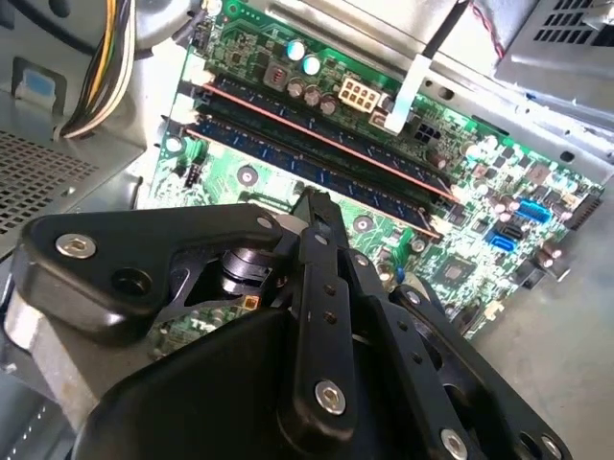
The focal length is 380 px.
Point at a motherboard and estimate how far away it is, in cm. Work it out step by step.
Position in the image: (451, 205)
Edges: (176, 96), (564, 256)
Apparent size = sqrt((564 - 176)**2 + (256 - 96)**2) = 420 px
True size ~ 24.2 cm
Distance from the camera = focal length * true size / apparent size = 380 * 24.2 / 420 = 21.9 cm
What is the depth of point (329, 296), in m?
0.090
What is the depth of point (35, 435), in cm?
20.3
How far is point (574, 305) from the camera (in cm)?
21.6
